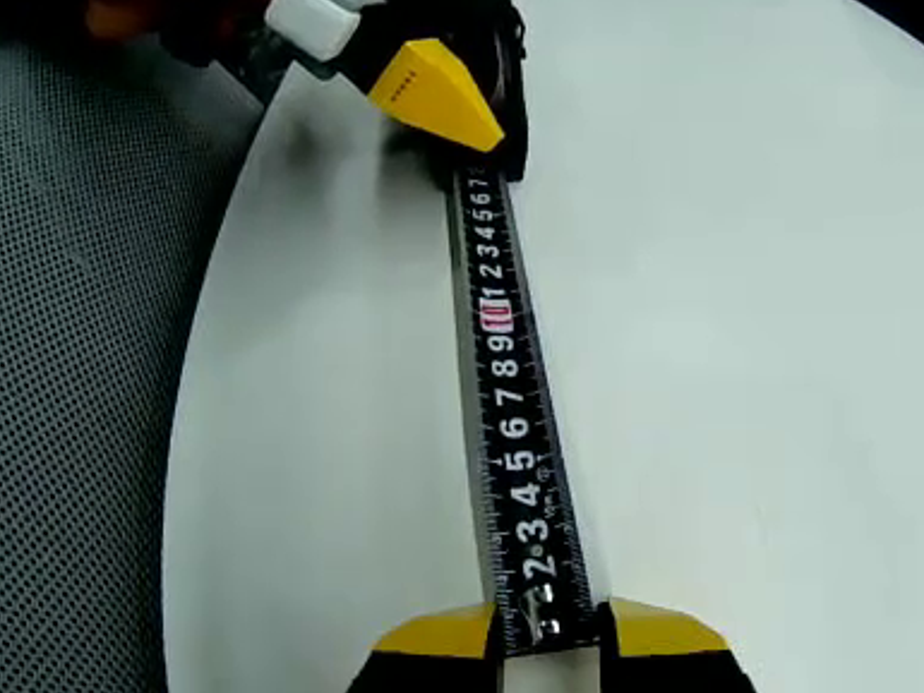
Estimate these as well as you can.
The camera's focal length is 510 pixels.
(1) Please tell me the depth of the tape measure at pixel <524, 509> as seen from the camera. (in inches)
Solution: 5.0 inches
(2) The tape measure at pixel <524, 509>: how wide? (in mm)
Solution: 24 millimetres
